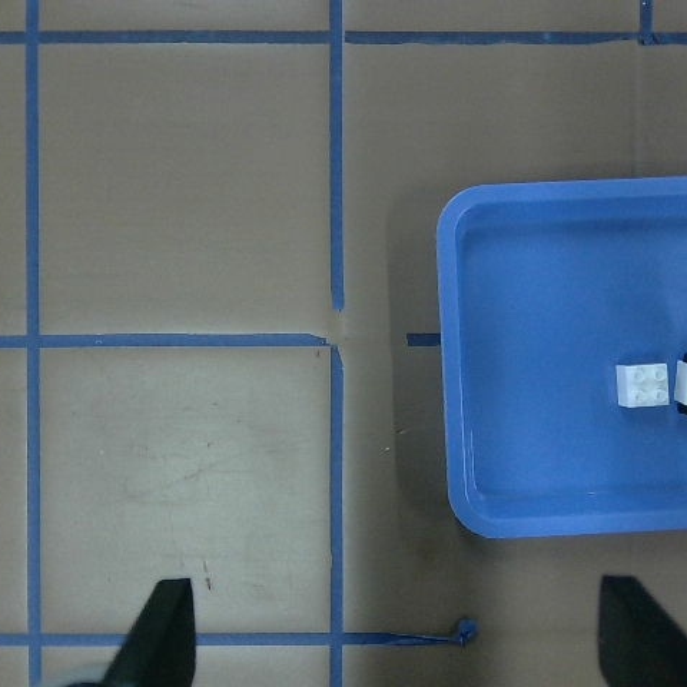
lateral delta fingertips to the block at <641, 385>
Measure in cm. Roughly 20.9 centimeters to the right for the block at <641, 385>.
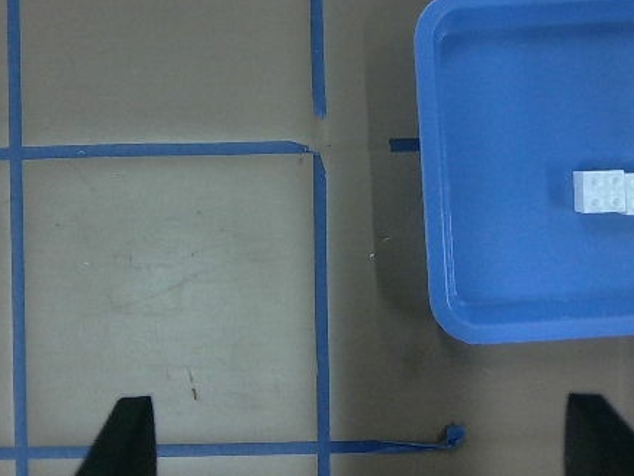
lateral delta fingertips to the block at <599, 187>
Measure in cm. Roughly 20.5 centimeters to the right for the block at <599, 187>.
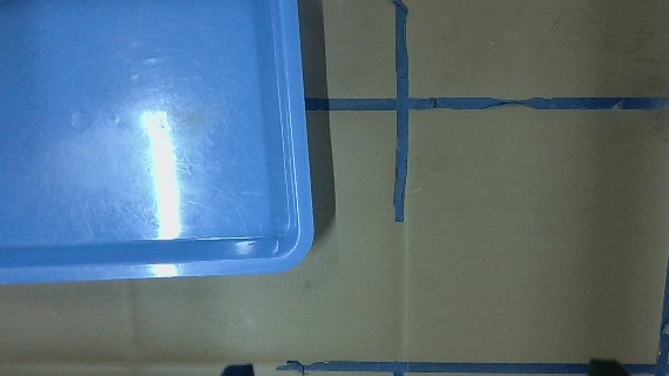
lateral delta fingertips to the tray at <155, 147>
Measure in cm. Roughly 20.3 centimeters to the left for the tray at <155, 147>.
